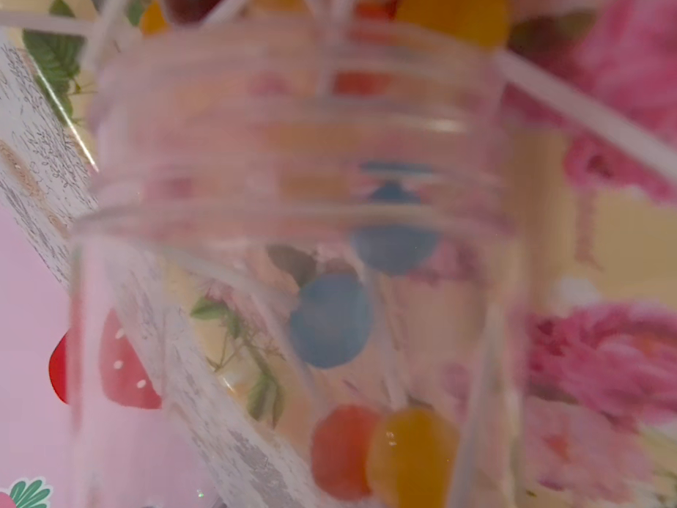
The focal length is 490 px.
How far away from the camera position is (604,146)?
0.069 meters

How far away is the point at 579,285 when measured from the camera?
86mm

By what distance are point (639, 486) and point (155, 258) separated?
0.109 metres

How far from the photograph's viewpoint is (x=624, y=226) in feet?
0.246

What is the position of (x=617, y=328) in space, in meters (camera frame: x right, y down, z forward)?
(0.046, 0.012, 0.087)

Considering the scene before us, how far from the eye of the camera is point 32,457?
435mm

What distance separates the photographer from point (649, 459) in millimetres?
104

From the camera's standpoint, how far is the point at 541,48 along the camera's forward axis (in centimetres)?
6.5

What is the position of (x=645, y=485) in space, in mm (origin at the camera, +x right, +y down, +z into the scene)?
(63, 45, 109)

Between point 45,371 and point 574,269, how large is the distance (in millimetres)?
476

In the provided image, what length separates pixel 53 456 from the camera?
0.449m

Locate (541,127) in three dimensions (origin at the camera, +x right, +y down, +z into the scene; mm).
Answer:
(28, -17, 72)

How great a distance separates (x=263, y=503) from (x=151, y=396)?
49 mm

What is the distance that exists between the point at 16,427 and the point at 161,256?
455 mm

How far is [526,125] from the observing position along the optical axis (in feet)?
0.239

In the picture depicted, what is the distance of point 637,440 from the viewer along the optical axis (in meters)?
0.102
